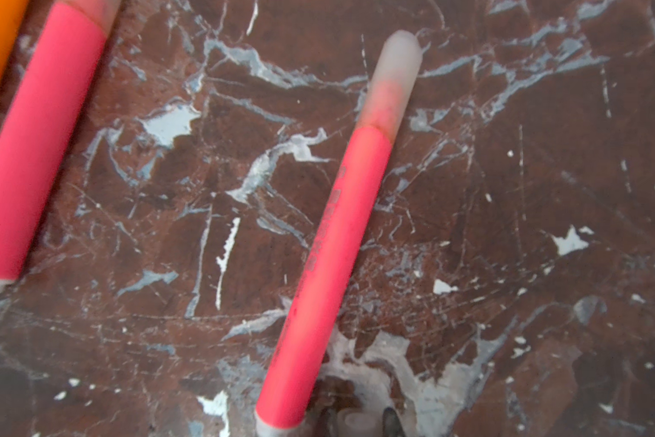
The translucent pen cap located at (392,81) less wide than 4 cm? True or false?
true

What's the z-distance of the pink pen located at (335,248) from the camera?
around 9.4 cm

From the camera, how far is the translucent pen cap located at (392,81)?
around 9.9 cm

